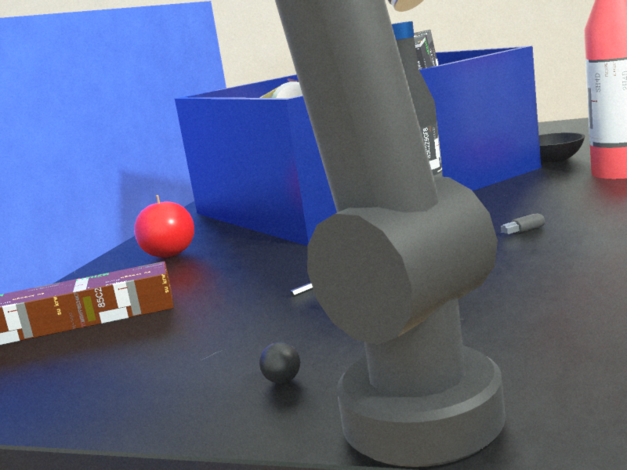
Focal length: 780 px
(1) Judging from the image, how far is the plug seen at [523, 224] from the bowl seen at [559, 149] (cm)? Just the number.
Solution: 31.9
(2) Tell me how far into the scene the plug seen at [523, 224] sits, measured from the camera. Report lengths in cm. Just the number.
Solution: 82.2
(3) Can you tell how much farther the camera is from the bowl seen at [559, 149] than from the ball seen at [280, 363] (cm)? Just the number.
Solution: 53.8
(4) how far away is the spot at pixel [52, 38] from the camera in this shot
Report lengths in cm. Just the number.
Solution: 112.2
(5) depth from camera for the spot at pixel [482, 243]
Report lengths in cm. Just the number.
Solution: 44.8
(6) Work out whether the spot at pixel [203, 132] or the spot at pixel [157, 410] is the more distant one.
Solution: spot at pixel [203, 132]
